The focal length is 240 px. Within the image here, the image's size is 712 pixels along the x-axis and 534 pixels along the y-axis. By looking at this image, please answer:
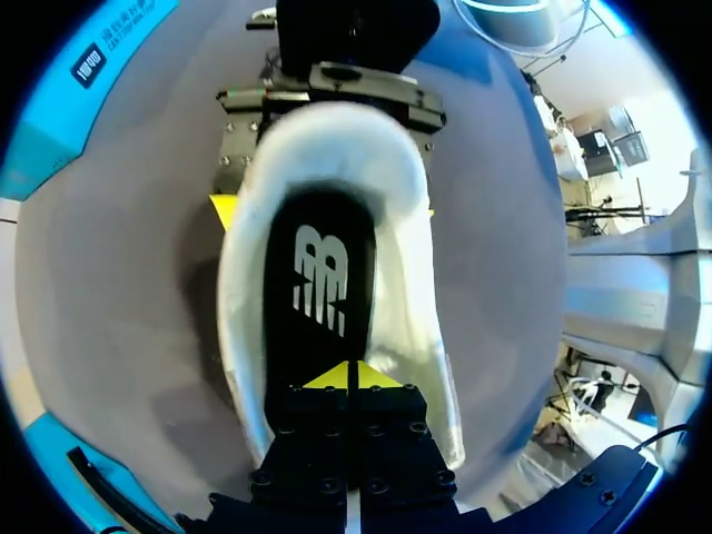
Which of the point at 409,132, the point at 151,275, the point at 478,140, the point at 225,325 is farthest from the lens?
the point at 478,140

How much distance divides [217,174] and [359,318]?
0.348ft

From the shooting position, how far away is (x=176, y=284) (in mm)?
140

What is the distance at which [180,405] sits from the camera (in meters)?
0.14

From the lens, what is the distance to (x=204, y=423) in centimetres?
14.4

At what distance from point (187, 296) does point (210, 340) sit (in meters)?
0.04

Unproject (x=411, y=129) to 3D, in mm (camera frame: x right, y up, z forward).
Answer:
(32, 81, 113)

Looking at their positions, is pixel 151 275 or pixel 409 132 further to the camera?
pixel 151 275

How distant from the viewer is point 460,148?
189mm

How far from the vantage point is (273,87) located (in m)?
0.10

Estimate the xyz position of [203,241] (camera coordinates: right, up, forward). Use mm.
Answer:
(-110, 22, 144)

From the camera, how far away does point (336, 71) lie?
3.44 inches

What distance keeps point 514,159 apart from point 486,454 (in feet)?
1.29

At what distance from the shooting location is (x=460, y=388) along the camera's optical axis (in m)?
0.20

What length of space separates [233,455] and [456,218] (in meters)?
0.30

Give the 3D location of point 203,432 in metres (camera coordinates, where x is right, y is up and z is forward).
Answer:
(-0.137, -0.145, 0.143)

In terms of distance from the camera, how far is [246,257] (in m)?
0.08

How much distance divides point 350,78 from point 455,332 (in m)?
0.20

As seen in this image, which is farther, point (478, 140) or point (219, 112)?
point (478, 140)

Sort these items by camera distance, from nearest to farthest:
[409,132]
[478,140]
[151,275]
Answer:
[409,132] → [151,275] → [478,140]

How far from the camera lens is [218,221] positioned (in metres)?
0.15

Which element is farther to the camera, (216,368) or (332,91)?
(216,368)
